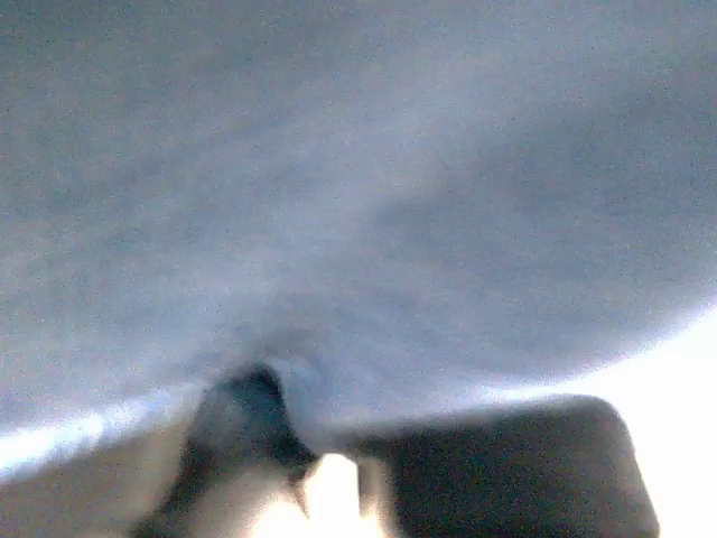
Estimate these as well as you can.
> What's the distance from my viewpoint to pixel (505, 492)? Roughly is fine. Say it as you would aloud.
one inch
